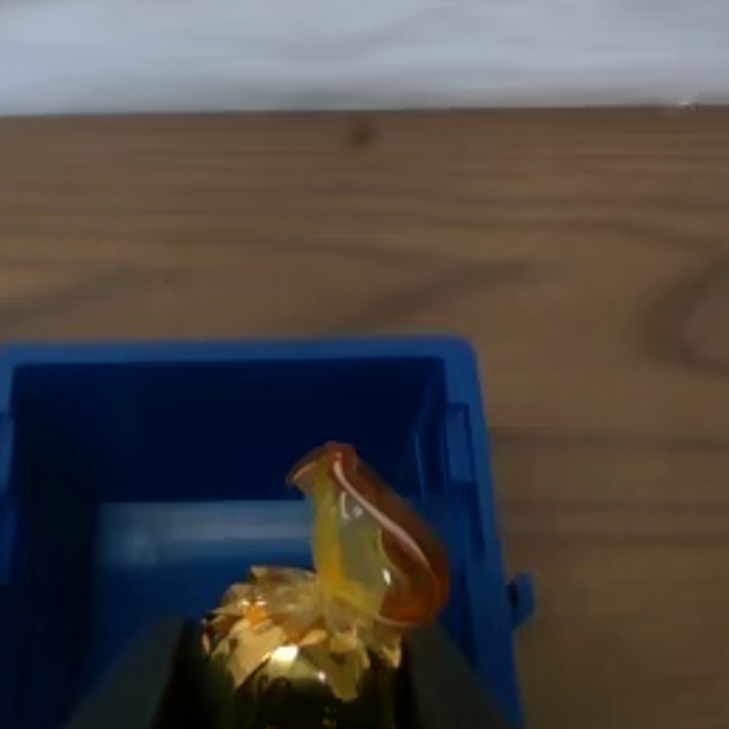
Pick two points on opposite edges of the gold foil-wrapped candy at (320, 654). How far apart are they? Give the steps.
Physical span ≈ 1.8 cm
Edge pixels: (206, 618), (394, 678)
Span in the image = √((394 - 206)² + (678 - 618)²) = 197 px
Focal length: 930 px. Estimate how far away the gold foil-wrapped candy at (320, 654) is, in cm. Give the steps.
Depth = focal length × physical span / span in the image = 930 × 1.8 / 197 = 8.5 cm
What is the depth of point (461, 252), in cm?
29.9
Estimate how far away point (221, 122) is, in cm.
31.8
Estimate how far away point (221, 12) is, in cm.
27.8
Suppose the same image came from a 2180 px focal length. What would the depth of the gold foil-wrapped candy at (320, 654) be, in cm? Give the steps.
Depth = focal length × physical span / span in the image = 2180 × 1.8 / 197 = 19.9 cm
